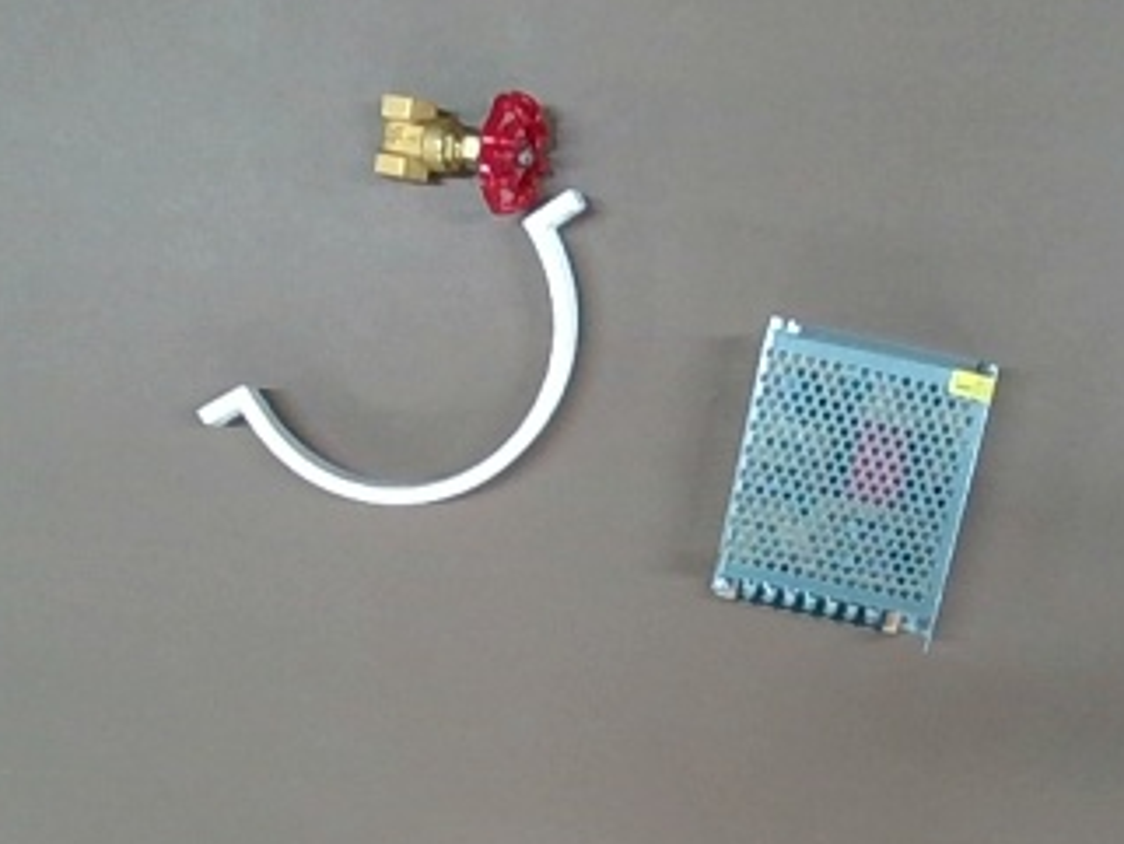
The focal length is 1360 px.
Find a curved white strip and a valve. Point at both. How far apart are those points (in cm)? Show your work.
Curved white strip: pixel (246, 407), depth ≈ 61.3 cm
Valve: pixel (425, 145), depth ≈ 58.6 cm
Offset in the image plane ≈ 14.0 cm
Depth offset = 61.3 − 58.6 = 2.7 cm
Distance = √(offset in the image plane² + depth offset²) = √(14.0² + 2.7²) = 14.3 cm
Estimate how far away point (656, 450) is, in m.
0.629
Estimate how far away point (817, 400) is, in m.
0.585
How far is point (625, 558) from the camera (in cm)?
63.9
